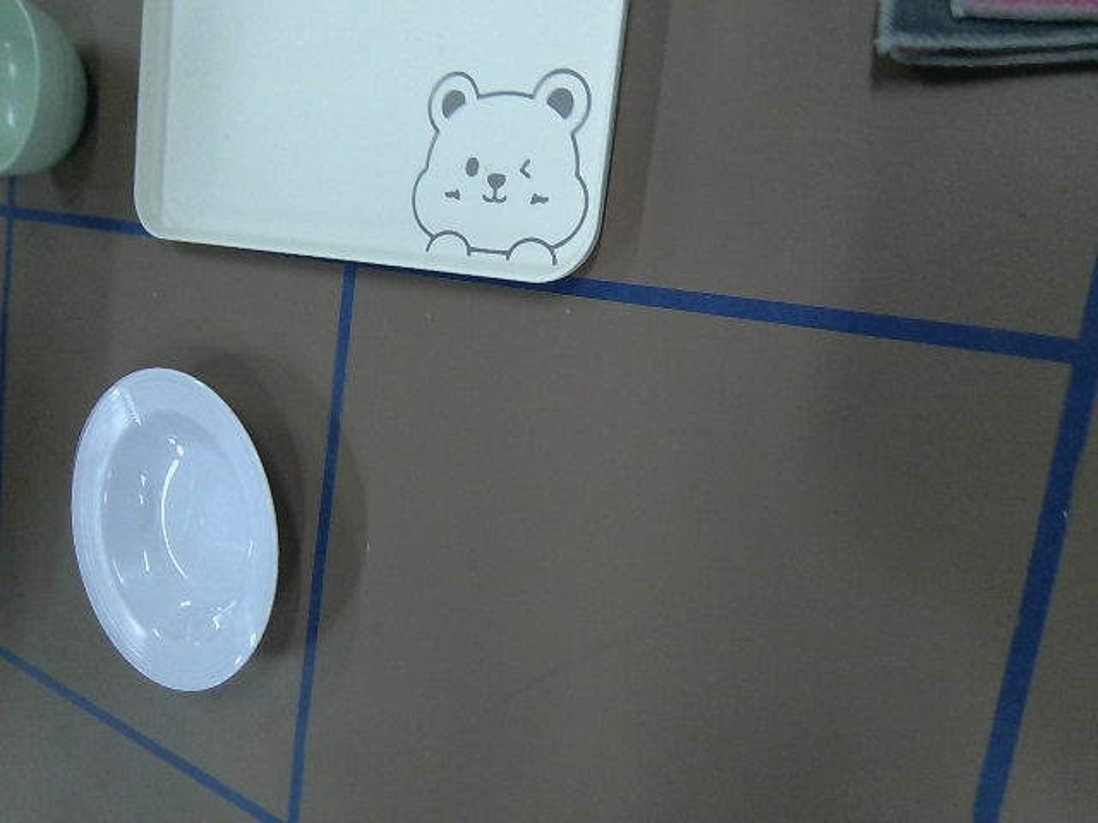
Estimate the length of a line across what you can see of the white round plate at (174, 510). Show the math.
Physical size ≈ 22.3 cm
Edges: (147, 369), (201, 689)
Apparent size = √((201 − 147)² + (689 − 369)²) = 325 px
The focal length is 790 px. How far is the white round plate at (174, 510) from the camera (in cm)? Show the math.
Depth = focal length × physical size ÷ apparent size = 790 × 22.3 ÷ 325 = 54.2 cm
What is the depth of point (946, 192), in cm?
33.4
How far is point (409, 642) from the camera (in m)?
0.491
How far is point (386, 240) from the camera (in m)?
0.480
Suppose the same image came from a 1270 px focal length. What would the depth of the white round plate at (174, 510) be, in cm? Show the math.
Depth = focal length × physical size ÷ apparent size = 1270 × 22.3 ÷ 325 = 87.1 cm
